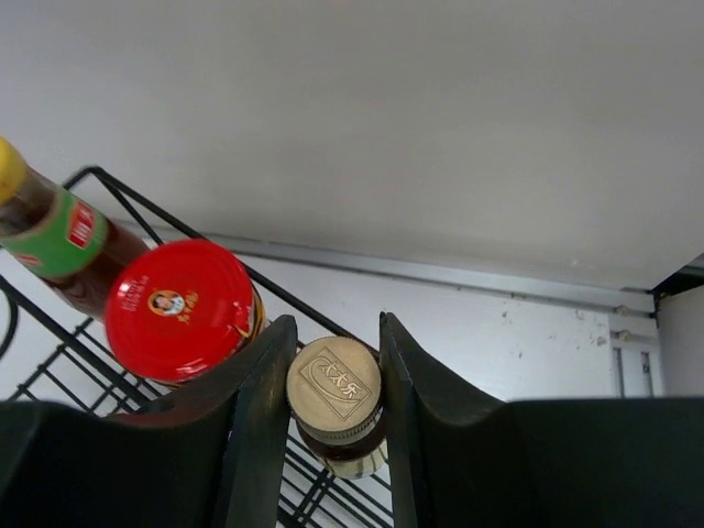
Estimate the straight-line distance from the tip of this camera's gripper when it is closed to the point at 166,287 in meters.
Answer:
0.09

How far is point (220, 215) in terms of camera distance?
1.648 feet

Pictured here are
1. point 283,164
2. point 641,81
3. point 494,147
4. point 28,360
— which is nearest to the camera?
point 641,81

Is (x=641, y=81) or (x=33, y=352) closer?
(x=641, y=81)

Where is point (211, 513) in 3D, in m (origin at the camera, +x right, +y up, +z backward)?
(-0.023, -0.040, -0.069)

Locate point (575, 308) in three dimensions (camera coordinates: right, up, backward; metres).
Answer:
(0.250, -0.047, -0.486)

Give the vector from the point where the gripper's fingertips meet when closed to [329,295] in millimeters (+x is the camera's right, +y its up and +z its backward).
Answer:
(-23, -13, -343)

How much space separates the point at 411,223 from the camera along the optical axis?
0.45 metres

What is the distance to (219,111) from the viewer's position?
0.35 m

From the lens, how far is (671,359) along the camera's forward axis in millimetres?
467

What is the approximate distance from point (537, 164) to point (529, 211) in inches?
2.61

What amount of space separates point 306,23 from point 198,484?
0.28 metres

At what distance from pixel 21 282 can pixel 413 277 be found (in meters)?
0.46

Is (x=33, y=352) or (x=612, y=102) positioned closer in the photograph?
(x=612, y=102)

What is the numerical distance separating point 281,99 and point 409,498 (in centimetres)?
30.9

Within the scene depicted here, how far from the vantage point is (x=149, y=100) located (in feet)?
1.16

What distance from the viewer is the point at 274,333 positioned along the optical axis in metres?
0.12

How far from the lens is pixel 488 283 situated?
0.50 m

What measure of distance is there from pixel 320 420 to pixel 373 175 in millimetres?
307

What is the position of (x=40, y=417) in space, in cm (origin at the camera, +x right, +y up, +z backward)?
(-2.6, -1.2, -3.5)

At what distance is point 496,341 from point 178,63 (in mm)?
391

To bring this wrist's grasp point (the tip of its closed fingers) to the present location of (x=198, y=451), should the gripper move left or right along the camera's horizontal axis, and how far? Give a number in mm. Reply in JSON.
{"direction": "left", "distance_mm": 16}

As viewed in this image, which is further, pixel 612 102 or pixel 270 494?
pixel 612 102

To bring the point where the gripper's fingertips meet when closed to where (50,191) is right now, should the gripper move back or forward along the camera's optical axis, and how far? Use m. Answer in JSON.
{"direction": "forward", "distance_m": 0.035}

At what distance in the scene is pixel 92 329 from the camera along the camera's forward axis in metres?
0.47

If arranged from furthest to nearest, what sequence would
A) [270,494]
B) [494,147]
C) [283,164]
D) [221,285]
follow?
[283,164]
[494,147]
[221,285]
[270,494]

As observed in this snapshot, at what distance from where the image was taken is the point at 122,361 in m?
0.18
